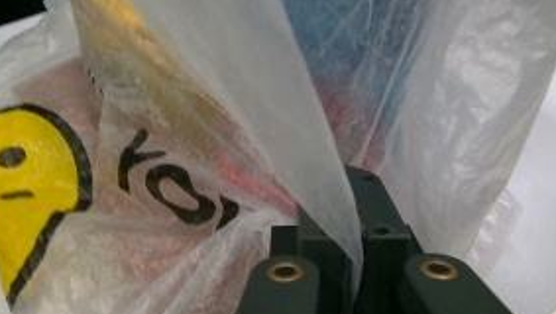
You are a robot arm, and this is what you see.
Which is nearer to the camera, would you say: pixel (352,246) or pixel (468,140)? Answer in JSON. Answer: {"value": "pixel (352,246)"}
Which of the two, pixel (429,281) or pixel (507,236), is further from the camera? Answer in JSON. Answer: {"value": "pixel (507,236)"}
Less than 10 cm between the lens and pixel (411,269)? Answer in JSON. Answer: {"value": true}
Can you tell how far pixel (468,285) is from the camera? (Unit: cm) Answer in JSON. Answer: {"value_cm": 6}
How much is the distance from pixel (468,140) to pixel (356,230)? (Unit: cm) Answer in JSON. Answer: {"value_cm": 7}
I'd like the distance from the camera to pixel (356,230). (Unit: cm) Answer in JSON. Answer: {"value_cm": 8}
